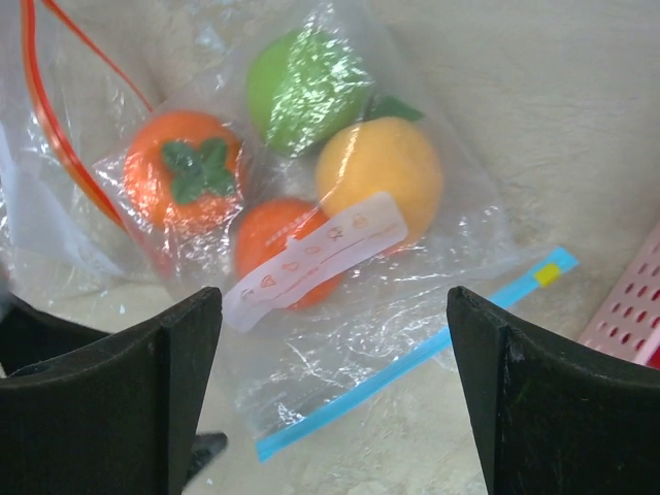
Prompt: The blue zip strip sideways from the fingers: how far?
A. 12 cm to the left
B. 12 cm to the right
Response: B. 12 cm to the right

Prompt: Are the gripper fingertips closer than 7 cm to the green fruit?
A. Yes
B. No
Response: B. No

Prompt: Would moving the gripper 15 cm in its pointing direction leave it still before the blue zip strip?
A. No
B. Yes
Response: A. No

